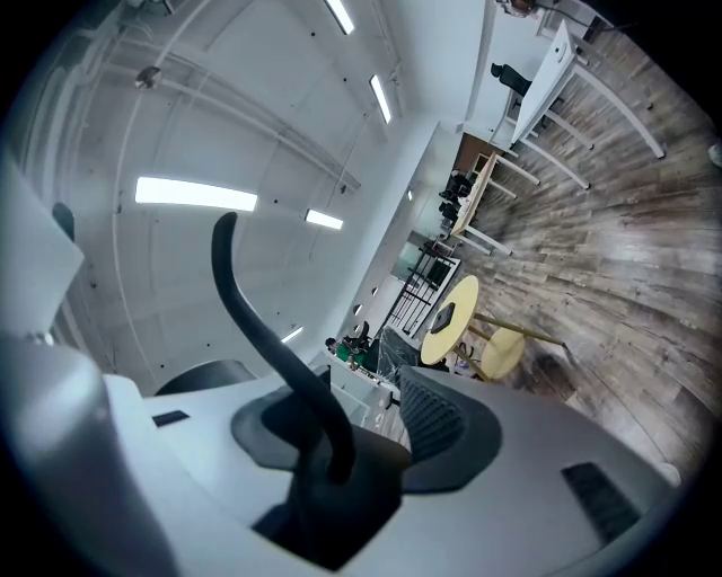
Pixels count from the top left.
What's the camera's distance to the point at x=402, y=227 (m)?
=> 6.249
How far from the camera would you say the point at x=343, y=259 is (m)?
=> 5.046
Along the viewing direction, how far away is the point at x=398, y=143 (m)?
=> 3.841
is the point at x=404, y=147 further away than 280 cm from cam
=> yes
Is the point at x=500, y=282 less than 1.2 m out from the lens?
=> no
